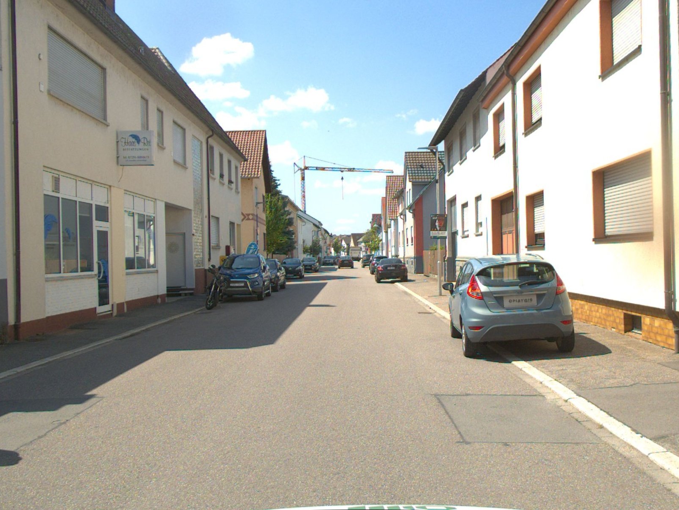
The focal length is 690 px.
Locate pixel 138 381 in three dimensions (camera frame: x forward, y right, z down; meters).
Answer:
(8.74, -2.52, 1.51)

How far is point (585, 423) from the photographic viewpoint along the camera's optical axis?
6353mm

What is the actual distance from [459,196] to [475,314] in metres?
21.4

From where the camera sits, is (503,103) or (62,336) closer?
(62,336)

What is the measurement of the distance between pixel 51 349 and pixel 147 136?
8226mm

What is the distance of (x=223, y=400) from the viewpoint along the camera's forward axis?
23.8 ft

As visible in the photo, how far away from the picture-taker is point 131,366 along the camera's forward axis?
10091 mm

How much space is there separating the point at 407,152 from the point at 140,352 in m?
46.2

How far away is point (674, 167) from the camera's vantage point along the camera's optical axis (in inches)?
369

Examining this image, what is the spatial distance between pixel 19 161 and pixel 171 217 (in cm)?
1463

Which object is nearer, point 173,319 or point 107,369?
point 107,369

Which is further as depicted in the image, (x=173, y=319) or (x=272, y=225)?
(x=272, y=225)

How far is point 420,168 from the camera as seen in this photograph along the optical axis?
54.5 m

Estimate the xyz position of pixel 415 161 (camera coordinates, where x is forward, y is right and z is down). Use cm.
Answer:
(5517, 617, -717)

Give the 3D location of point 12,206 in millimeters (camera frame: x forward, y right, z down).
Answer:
(13071, -6116, -867)

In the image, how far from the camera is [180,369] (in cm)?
953

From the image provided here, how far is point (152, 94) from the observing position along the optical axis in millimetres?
22488

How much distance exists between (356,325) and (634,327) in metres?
5.91

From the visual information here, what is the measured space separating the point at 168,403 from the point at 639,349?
6.70 metres

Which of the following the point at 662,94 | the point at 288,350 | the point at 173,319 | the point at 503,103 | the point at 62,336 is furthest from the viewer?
the point at 503,103

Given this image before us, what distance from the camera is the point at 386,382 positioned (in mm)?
8353

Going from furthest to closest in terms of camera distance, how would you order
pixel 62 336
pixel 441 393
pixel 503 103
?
pixel 503 103 > pixel 62 336 > pixel 441 393

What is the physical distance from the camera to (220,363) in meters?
10.0
